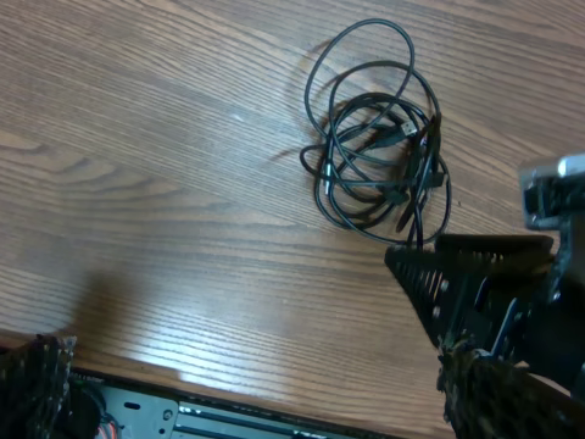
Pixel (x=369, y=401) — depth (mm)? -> 460 mm
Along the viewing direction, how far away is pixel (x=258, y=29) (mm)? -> 372 mm
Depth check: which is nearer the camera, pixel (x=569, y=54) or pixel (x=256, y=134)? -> Pixel (x=256, y=134)
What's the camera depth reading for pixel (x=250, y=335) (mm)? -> 416 mm
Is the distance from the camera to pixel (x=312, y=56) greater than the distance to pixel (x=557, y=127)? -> No
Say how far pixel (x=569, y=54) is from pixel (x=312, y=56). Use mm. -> 287 mm
